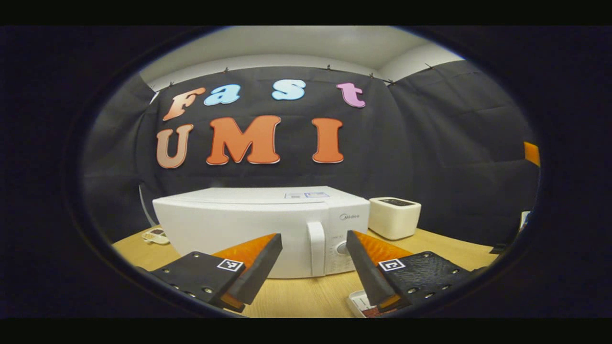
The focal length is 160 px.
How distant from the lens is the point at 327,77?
0.837 meters

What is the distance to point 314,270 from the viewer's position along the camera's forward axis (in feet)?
0.752

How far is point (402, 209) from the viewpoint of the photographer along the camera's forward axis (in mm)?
415

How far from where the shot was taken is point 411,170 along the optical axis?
2.937 ft

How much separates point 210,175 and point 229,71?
0.878 metres

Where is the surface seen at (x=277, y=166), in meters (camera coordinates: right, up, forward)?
(-0.141, 0.048, 0.756)

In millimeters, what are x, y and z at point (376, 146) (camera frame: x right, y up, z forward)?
(440, 202, 869)

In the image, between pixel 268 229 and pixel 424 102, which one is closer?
pixel 268 229

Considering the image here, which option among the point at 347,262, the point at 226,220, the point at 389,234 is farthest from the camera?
the point at 389,234

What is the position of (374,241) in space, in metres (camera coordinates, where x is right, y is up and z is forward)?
(0.061, -0.067, 0.115)

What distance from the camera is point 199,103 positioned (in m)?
0.688

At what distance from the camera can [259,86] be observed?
0.759 m

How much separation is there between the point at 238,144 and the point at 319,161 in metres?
0.433

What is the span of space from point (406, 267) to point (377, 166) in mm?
892

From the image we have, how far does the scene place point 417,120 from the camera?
788 millimetres

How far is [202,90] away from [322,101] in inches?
32.92

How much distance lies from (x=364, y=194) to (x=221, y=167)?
0.811 meters

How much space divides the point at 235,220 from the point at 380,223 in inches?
19.82

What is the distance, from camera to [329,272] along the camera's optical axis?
248 millimetres

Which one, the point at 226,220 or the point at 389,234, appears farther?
the point at 389,234

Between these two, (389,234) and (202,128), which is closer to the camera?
(389,234)

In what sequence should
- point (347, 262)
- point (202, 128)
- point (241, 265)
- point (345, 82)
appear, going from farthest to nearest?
point (345, 82) → point (202, 128) → point (347, 262) → point (241, 265)

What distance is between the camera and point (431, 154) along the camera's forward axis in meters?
0.678
